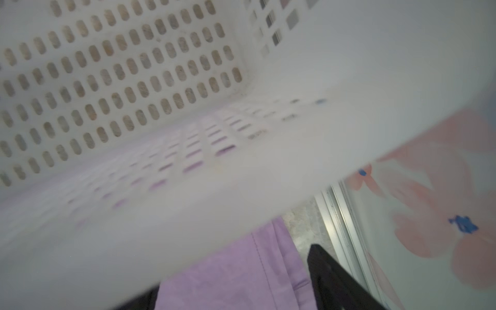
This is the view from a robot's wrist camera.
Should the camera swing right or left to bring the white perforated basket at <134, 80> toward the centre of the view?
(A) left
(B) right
A

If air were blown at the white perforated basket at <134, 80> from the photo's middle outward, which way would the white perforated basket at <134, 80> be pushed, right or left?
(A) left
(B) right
A

